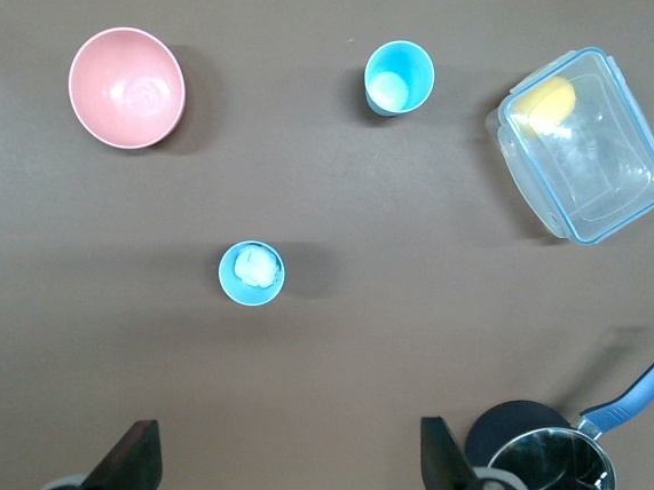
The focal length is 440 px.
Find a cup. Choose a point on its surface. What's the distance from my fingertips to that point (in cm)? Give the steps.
Where the fingertips would meet: pixel (291, 424), depth ~ 16.4 cm
Cup: pixel (399, 72), depth ~ 55.2 cm
Ahead = object depth - fingertip depth = 55.2 - 16.4 = 38.8 cm
Right of the fingertips ~ 10.8 cm
Down from the fingertips ~ -29.8 cm
Straight-line distance = sqrt(ahead**2 + right**2 + down**2) = sqrt(38.8**2 + 10.8**2 + (-29.8)**2) = 50.1 cm
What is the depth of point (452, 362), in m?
0.622
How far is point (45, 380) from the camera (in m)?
0.622
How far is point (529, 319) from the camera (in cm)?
61.3
